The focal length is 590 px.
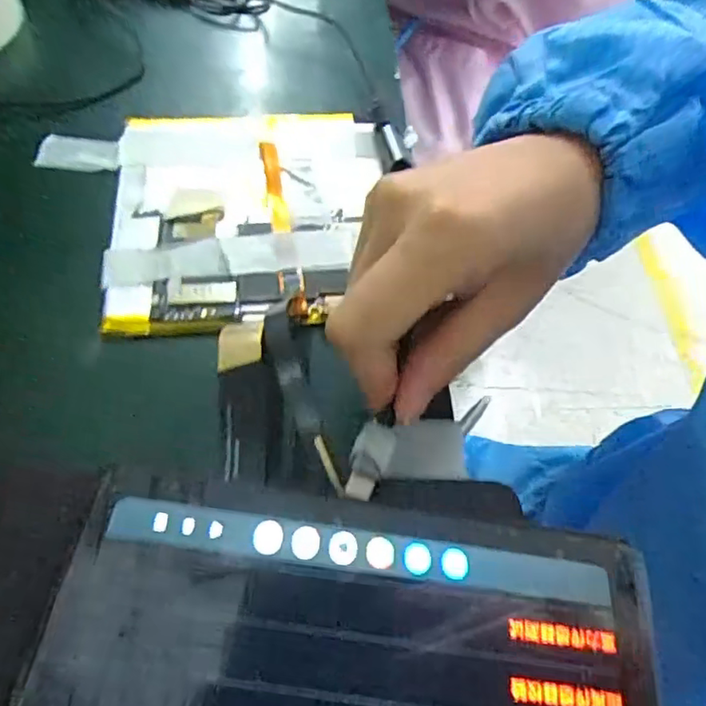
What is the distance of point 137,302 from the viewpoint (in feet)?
0.74

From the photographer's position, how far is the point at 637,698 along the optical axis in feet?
0.48

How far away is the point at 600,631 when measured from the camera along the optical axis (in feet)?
0.50

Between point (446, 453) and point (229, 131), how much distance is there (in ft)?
0.61

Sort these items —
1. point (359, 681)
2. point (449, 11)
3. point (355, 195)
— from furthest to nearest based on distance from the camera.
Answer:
point (449, 11)
point (355, 195)
point (359, 681)

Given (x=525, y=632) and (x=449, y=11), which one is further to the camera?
(x=449, y=11)

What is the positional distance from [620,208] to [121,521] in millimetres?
183

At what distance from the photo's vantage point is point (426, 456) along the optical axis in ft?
0.68

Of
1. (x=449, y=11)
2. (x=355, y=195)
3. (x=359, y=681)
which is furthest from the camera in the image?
(x=449, y=11)

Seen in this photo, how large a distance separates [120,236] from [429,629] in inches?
7.57

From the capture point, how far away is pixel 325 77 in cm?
34.7

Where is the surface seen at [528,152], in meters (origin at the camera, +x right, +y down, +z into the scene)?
(0.056, -0.064, 0.191)

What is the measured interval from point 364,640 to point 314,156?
20.9 centimetres

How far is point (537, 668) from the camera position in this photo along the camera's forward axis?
14.8 cm

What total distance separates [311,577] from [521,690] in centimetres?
5.8

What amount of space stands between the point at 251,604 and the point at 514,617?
0.07m

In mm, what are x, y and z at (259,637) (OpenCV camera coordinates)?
(-23, 71, 148)

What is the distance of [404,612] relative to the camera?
153 millimetres

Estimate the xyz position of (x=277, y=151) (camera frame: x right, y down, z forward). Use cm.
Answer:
(-3.5, -9.5, 27.9)

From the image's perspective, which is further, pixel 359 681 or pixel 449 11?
pixel 449 11

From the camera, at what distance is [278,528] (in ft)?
0.53

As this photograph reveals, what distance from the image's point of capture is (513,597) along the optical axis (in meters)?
0.16
